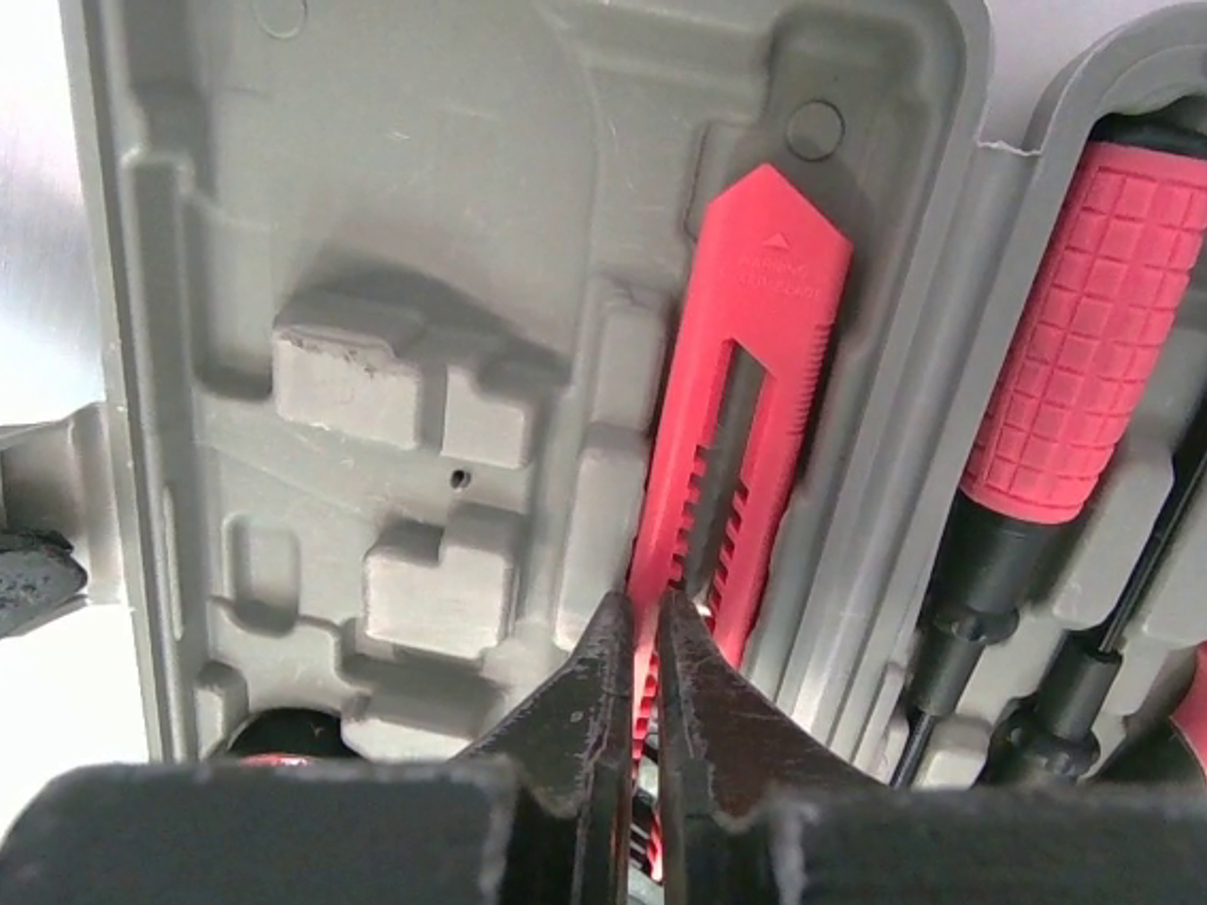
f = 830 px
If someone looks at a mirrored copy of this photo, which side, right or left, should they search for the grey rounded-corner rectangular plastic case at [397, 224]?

Right

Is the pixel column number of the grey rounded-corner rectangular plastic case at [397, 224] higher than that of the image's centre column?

No

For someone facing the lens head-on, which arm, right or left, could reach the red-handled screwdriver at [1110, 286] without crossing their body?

Left

